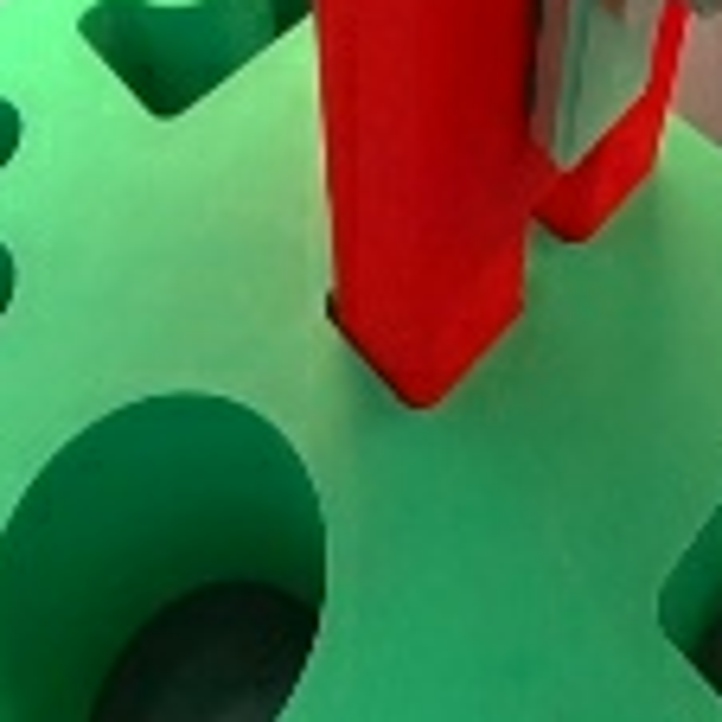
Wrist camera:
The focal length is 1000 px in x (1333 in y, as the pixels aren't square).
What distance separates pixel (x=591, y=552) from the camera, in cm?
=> 15.4cm.
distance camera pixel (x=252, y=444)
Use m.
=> 0.178m.
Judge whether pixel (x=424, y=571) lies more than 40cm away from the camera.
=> Nope.
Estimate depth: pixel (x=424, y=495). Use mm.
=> 162mm.
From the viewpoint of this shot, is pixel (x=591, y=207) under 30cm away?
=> Yep.
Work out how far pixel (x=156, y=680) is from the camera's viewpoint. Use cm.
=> 20.5cm.
